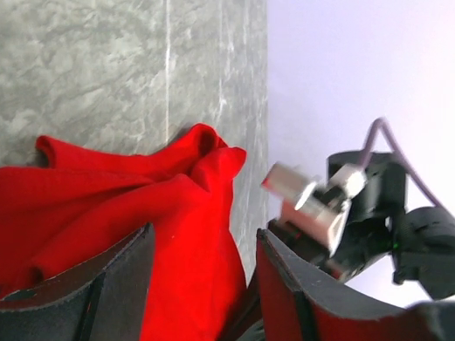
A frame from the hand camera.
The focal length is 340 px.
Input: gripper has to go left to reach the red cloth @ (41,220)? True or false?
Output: true
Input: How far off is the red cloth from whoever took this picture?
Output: 11.9 cm
